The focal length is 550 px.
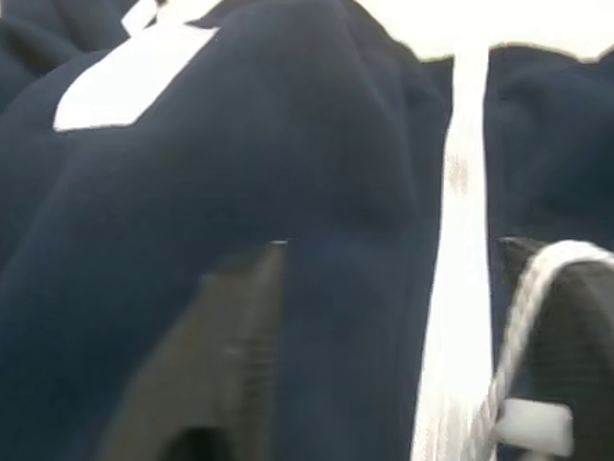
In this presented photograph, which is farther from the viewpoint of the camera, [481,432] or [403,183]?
[403,183]

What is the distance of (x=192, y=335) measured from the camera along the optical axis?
7.0 cm

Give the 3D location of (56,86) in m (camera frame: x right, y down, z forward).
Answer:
(-0.077, -0.045, 0.170)

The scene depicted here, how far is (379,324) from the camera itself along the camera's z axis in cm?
11.9

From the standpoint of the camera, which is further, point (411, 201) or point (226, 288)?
point (411, 201)

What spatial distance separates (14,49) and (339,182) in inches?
5.67

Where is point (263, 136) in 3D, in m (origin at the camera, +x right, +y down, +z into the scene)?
(-0.011, -0.023, 0.134)

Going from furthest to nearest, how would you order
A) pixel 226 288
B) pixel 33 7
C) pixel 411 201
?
pixel 33 7 → pixel 411 201 → pixel 226 288

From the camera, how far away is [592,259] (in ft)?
0.262

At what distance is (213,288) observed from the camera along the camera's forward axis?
0.081 meters

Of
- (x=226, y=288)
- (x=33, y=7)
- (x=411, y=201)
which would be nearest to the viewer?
(x=226, y=288)

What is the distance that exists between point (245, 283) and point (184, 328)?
1.3 centimetres

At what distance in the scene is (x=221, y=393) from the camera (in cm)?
6.2

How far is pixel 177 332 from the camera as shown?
2.80 inches

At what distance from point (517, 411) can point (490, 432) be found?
1.0 centimetres

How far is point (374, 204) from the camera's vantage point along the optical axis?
14.1 cm

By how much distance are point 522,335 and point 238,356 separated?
1.77 inches

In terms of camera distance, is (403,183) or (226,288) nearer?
(226,288)

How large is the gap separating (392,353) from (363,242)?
0.030 metres

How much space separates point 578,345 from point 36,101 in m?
0.160

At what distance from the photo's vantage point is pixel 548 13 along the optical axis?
0.396 m

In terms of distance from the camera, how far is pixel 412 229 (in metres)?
0.144

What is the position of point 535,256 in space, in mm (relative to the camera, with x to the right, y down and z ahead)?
(36, 4, 84)
